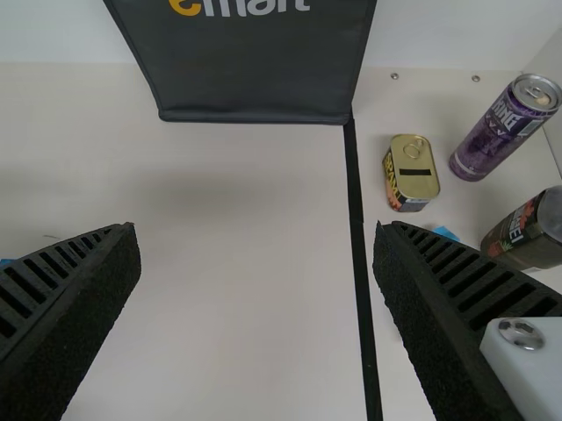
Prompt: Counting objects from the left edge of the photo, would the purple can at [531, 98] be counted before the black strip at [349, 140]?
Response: no

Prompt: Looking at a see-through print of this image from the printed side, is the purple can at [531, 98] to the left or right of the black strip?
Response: right

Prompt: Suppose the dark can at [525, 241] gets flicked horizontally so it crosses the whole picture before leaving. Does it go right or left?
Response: left

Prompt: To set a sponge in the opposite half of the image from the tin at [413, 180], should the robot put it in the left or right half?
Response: left

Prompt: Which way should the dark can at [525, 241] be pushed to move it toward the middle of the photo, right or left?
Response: left

